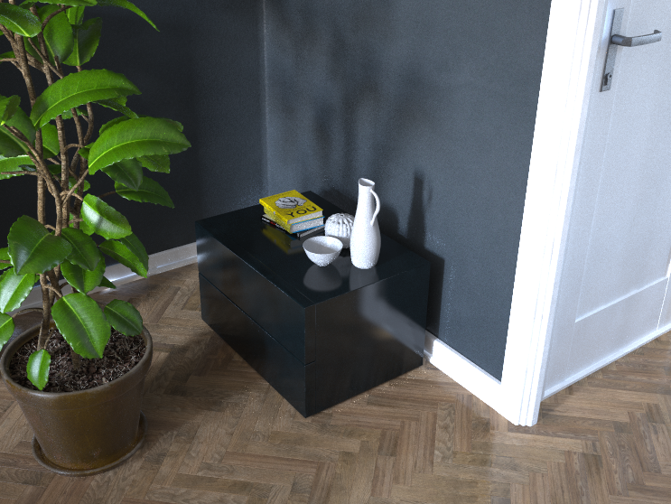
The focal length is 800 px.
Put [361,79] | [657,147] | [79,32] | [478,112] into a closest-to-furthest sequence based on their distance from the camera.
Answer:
[79,32] < [478,112] < [657,147] < [361,79]

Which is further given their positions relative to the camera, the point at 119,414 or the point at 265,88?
the point at 265,88

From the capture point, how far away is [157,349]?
267 cm

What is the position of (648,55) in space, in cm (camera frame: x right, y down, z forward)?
(85, -53, 212)

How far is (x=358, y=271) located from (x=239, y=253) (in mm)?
374

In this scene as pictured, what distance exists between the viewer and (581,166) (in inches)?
82.1

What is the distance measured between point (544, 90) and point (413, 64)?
1.75 ft

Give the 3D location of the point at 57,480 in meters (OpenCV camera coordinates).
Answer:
(-0.73, 0.60, 2.15)

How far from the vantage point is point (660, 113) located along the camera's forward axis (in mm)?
2261

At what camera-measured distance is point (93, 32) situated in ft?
6.79

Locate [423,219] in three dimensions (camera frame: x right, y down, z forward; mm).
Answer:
(276, -101, 2506)

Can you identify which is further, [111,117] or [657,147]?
[111,117]

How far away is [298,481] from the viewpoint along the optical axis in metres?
2.14

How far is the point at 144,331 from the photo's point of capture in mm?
2218

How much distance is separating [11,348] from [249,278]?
672 millimetres

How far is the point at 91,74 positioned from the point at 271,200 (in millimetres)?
961

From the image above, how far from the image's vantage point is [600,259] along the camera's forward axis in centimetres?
238

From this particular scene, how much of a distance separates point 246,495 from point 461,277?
89cm

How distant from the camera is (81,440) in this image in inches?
82.3

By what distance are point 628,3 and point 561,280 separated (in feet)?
2.50

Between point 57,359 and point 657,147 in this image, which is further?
point 657,147

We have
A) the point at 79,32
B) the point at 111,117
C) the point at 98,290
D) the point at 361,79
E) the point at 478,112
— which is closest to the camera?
the point at 79,32

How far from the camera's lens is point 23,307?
9.36 feet
